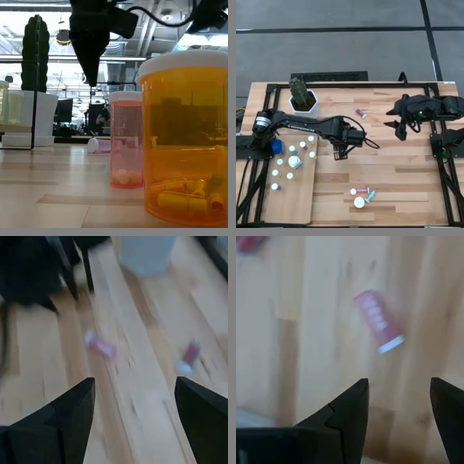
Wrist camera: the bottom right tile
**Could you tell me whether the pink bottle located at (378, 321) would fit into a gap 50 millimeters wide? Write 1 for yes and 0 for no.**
1

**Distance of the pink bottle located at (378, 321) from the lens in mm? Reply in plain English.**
The depth is 224 millimeters.

